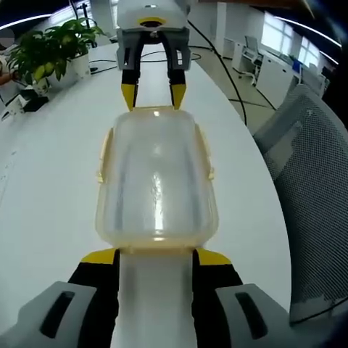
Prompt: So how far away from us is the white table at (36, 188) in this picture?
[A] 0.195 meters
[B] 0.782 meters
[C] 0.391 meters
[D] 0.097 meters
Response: [A]

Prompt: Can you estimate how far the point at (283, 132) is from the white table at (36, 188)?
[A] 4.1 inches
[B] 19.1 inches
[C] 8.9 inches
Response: [B]

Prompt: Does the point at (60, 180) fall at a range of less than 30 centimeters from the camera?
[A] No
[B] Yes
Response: [B]

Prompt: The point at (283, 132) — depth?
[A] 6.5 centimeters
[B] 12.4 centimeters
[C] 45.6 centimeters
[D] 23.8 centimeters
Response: [D]

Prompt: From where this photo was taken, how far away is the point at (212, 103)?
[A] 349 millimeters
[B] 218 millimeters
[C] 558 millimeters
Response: [A]

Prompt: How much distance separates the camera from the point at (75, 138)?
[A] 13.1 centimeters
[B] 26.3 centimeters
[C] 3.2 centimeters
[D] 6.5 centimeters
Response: [B]

